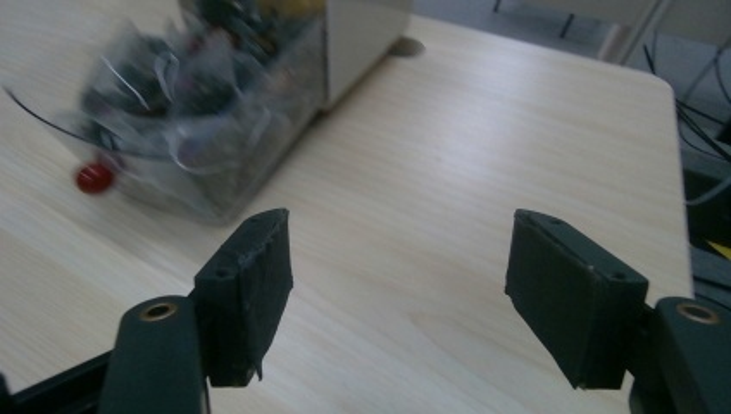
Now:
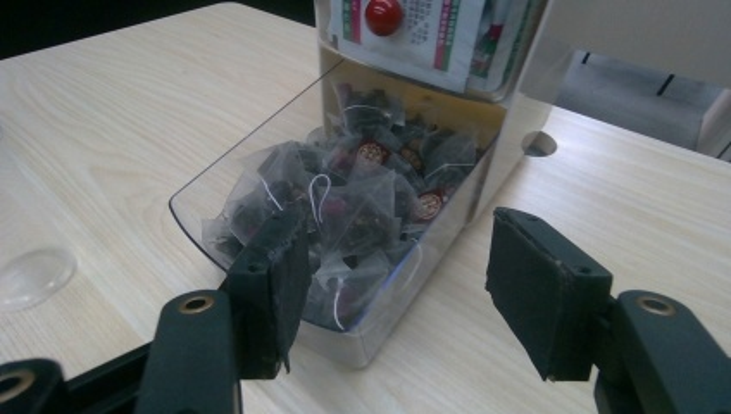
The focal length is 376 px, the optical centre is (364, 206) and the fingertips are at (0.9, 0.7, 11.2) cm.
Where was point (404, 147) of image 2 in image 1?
[258, 35]
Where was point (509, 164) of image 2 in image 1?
[365, 54]
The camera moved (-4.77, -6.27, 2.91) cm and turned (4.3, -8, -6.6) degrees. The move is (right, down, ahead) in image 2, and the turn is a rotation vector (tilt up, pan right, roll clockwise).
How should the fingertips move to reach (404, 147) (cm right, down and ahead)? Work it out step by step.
Same point in image 1: (258, 35)
Lens distortion: small
Without the rotation = (258, 35) rotated by (-4.3, 8, 6.6) degrees = (333, 64)
Parallax in y = 64 − 147 = -83 px
Pixels from centre = 64 − 206 = -142 px
Depth = (focal length × move down − pixels from centre × move ahead) ÷ parallax = (376 × (-6.27) − (-142) × 2.91) ÷ (-83) = (-2357.52 − (-413.22)) ÷ (-83) = -1944.3 ÷ (-83) = 23.4 cm
Right of the camera = (x − centre x) × depth ÷ focal length = (404 − 364) × 23.4 ÷ 376 = 2.5 cm
Down from the camera = (y − centre y) × depth ÷ focal length = (147 − 206) × 23.4 ÷ 376 = -3.7 cm
From the fingertips = (right, down, depth) − fingertips = (2.5, -3.7, 23.4) − (0.9, 0.7, 11.2) = (1.6, -4.4, 12.2) cm
Between the fingers? no
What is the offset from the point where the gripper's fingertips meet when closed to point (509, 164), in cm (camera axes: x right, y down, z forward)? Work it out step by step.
Same point in image 1: (365, 54)
Lens distortion: small
Without the rotation = (365, 54) rotated by (-4.3, 8, 6.6) degrees = (433, 88)
Parallax in x = 433 − 509 = -76 px
Pixels from centre = 433 − 364 = 69 px
Depth = (focal length × move right − pixels from centre × move ahead) ÷ parallax = (376 × (-4.77) − 69 × 2.91) ÷ (-76) = (-1793.52 − 200.79) ÷ (-76) = -1994.31 ÷ (-76) = 26.2 cm
Right of the camera = (x − centre x) × depth ÷ focal length = (509 − 364) × 26.2 ÷ 376 = 10.1 cm
Down from the camera = (y − centre y) × depth ÷ focal length = (164 − 206) × 26.2 ÷ 376 = -2.9 cm
From the fingertips = (right, down, depth) − fingertips = (10.1, -2.9, 26.2) − (0.9, 0.7, 11.2) = (9.2, -3.6, 15.0) cm
Between the fingers? no
